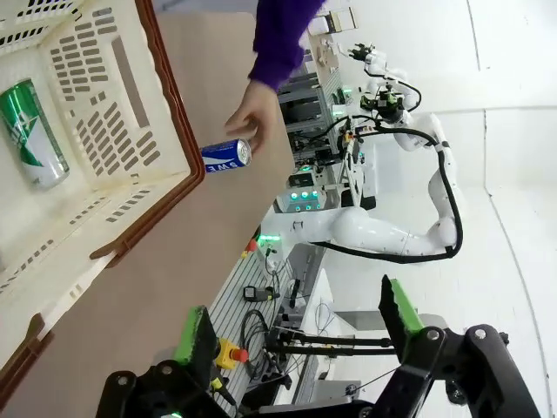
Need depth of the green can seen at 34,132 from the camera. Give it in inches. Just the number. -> 10.9
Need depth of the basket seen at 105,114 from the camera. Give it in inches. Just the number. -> 12.6
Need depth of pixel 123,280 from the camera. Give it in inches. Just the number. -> 17.5
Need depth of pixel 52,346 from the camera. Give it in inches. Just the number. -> 12.2
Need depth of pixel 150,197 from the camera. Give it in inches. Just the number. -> 11.6
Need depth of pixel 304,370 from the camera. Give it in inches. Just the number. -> 47.6
